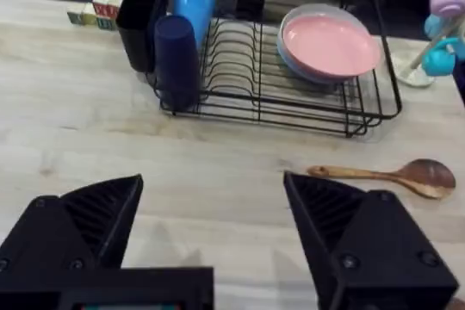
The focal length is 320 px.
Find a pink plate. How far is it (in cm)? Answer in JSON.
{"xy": [329, 42], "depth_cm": 60.7}
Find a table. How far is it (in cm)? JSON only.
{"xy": [33, 112], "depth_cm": 54.3}
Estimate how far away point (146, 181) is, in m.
0.498
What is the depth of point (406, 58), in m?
0.666
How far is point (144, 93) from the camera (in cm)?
57.9
